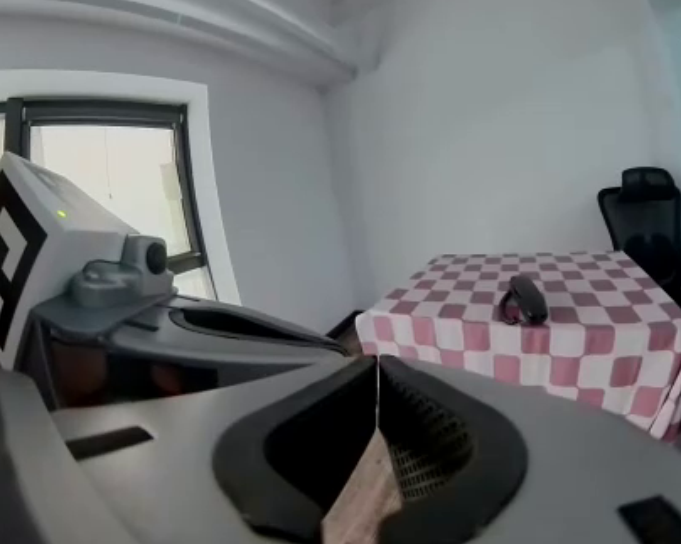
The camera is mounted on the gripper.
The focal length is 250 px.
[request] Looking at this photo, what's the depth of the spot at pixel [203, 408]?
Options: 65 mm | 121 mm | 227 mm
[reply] 65 mm
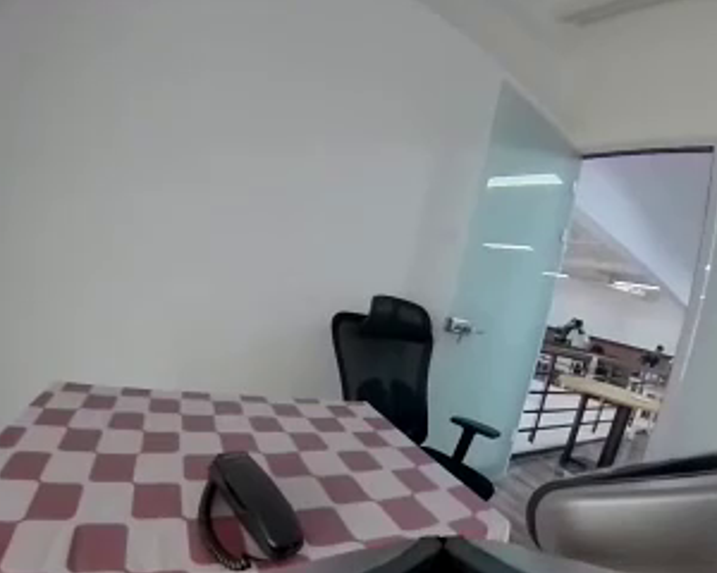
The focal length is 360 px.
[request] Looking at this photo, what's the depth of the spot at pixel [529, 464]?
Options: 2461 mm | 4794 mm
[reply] 2461 mm
